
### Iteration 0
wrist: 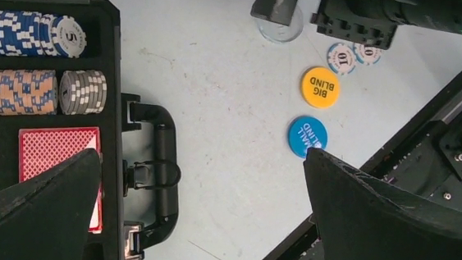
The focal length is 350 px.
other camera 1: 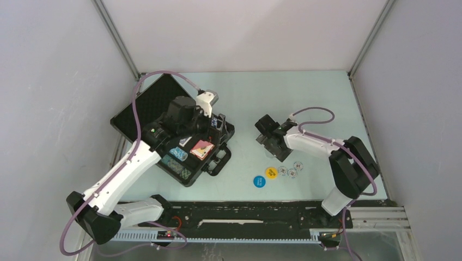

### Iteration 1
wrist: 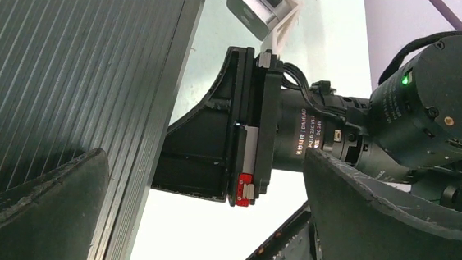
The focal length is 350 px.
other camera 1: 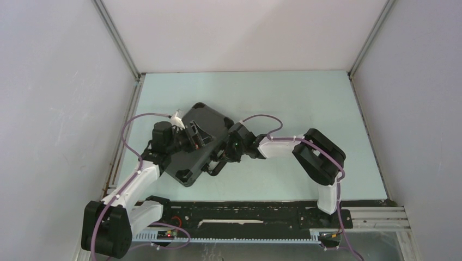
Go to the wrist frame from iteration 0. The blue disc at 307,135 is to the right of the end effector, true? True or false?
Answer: true
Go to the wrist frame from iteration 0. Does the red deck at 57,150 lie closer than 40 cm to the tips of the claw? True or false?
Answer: true
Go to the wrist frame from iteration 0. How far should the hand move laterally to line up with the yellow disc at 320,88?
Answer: The lateral shift required before the jaws line up with the yellow disc at 320,88 is 14.2 cm to the right.
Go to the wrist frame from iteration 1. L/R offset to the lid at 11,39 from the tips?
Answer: The lateral shift required before the jaws line up with the lid at 11,39 is 6.6 cm to the left.
